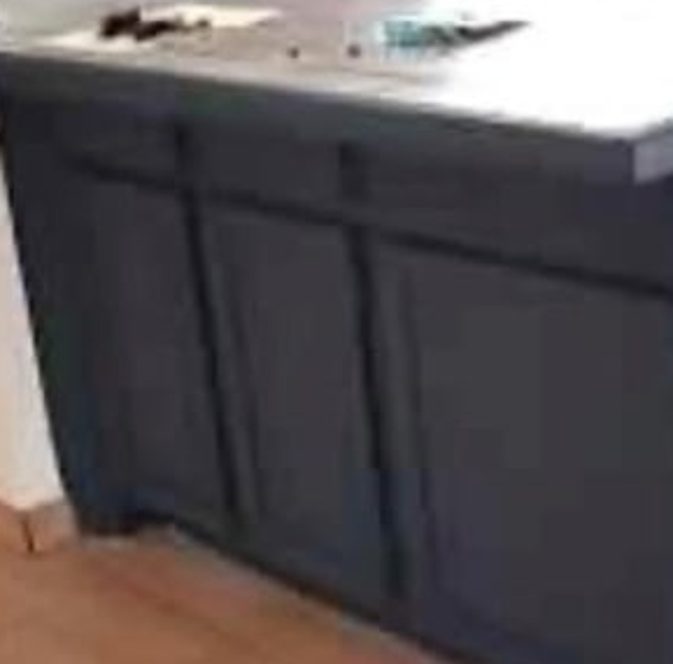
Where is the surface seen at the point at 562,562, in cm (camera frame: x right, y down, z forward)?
(26, 27, 194)

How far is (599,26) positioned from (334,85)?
39 centimetres

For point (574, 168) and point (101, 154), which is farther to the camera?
point (101, 154)

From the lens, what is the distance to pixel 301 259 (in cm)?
213

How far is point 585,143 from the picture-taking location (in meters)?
1.50

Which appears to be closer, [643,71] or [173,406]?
[643,71]

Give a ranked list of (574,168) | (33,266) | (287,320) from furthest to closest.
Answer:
(33,266), (287,320), (574,168)

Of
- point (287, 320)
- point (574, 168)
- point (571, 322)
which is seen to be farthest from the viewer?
point (287, 320)

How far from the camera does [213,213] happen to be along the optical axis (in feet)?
7.41

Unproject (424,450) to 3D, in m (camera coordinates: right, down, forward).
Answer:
(0.11, 0.15, 2.07)

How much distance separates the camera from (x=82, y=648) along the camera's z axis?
2485 millimetres

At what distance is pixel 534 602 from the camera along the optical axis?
200 centimetres

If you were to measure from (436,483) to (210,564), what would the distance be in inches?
28.0

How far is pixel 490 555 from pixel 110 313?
0.82m

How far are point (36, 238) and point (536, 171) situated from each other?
1240 millimetres

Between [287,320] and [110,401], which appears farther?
[110,401]

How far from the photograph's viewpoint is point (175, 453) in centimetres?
257

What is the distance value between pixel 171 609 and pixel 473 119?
3.91 feet

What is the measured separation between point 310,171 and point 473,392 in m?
0.35

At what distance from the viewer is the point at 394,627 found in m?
2.27

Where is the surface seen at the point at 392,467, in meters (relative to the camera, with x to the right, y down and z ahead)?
(0.07, 0.17, 2.13)

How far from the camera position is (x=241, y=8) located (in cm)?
248

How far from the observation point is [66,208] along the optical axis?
258 centimetres
